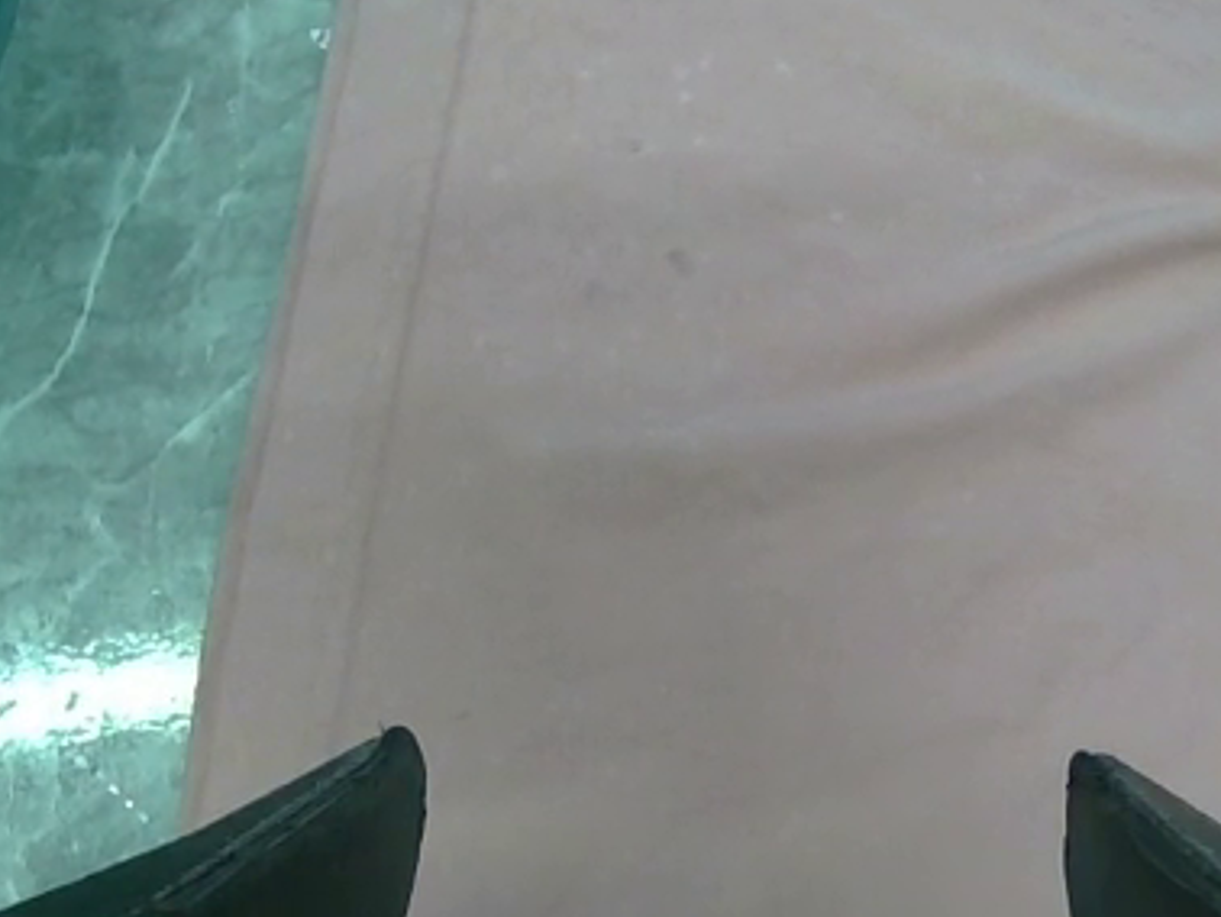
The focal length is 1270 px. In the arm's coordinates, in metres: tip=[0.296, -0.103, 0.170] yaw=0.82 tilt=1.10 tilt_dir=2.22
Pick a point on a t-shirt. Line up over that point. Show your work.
T-shirt: at (928, 318)
Spot straight below the gripper: (547, 819)
Error right in the picture ≈ 0.095 m
Error up in the picture ≈ 0.138 m
Picture right, in the arm's axes = (cos(yaw), sin(yaw)) = (cos(0.82), sin(0.82)) = (0.682, 0.731)
Picture up, in the arm's axes = (-sin(yaw), cos(yaw)) = (-0.731, 0.682)
Move = error right × picture right + error up × picture up = 0.095 × (0.682, 0.731) + 0.138 × (-0.731, 0.682) = (-0.036, 0.164) m
Goal = tip + move = (0.296, -0.103) + (-0.036, 0.164) = (0.260, 0.061) m
Distance to move = √((-0.036)² + 0.164²) = 0.168 m
Lined up before the move (within 0.02 m)? 0.168 ≥ 0.02, so no
